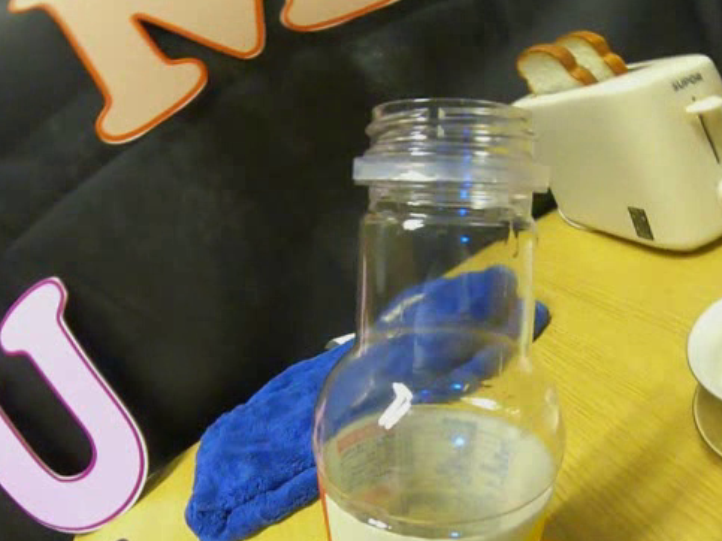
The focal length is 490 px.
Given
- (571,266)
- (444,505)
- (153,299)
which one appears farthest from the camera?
(153,299)

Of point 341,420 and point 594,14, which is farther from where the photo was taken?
point 594,14

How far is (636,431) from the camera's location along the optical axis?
195mm

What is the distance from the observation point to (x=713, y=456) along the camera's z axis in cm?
15.6

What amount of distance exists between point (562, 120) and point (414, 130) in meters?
0.329

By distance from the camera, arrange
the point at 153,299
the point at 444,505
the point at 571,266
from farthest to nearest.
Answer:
1. the point at 153,299
2. the point at 571,266
3. the point at 444,505

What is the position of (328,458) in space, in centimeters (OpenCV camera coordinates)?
(-0.8, 4.4, 9.3)

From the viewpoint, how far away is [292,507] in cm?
28.6

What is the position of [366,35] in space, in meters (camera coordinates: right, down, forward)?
(-0.005, -0.290, 0.460)

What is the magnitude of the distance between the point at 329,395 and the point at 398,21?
49.5 centimetres

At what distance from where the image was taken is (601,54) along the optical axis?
33.9 centimetres

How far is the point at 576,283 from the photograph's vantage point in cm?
36.9

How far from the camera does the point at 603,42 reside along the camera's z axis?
340 mm

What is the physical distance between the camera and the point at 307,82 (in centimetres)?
46.3

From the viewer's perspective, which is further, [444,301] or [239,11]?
[239,11]

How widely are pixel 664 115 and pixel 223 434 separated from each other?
1.427ft

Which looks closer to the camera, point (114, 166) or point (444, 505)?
point (444, 505)

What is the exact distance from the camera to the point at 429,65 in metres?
0.475

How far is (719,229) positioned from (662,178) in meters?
0.067

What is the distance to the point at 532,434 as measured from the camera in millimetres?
84

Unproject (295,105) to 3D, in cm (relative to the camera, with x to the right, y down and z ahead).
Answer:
(-7.2, -19.4, 46.6)

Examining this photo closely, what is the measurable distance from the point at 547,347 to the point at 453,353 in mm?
248

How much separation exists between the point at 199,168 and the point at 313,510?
36.4 centimetres
